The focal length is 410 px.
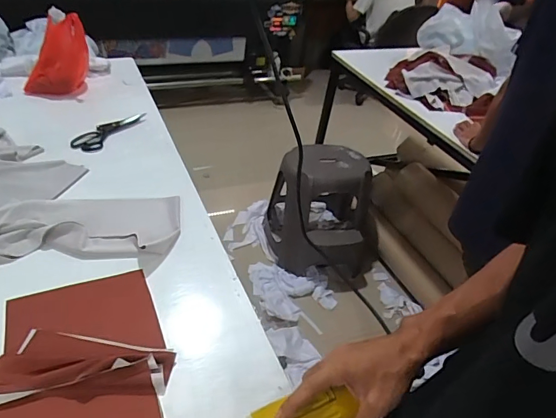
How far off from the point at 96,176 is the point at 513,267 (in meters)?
0.826

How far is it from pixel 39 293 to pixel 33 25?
125.1 cm

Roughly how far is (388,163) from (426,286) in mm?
672

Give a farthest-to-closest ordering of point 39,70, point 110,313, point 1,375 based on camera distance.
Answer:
1. point 39,70
2. point 110,313
3. point 1,375

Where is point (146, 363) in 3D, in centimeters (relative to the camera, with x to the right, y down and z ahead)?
(-18.3, 21.4, 56.2)

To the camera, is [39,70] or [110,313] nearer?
[110,313]

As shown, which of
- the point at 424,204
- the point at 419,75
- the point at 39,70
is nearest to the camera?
the point at 39,70

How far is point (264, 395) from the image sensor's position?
22.66 inches

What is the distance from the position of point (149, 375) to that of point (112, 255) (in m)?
0.260

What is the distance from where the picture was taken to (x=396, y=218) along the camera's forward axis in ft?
6.396

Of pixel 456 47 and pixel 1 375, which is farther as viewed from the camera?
pixel 456 47

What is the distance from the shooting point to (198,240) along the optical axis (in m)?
0.788

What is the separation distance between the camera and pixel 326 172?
1.785 meters

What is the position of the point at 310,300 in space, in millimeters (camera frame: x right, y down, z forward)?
(141, 402, 1831)

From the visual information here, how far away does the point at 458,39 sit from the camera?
1.706 meters

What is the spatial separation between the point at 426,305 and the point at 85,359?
1699mm

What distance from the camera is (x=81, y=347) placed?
0.584 meters

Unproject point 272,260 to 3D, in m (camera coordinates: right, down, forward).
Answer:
(-0.028, 0.249, 1.979)

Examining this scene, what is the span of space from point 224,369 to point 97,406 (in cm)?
17.5

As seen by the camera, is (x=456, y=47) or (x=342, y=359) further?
(x=456, y=47)

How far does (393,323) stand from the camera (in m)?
1.797

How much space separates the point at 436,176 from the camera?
192.4 cm

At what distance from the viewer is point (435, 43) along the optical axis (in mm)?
1835
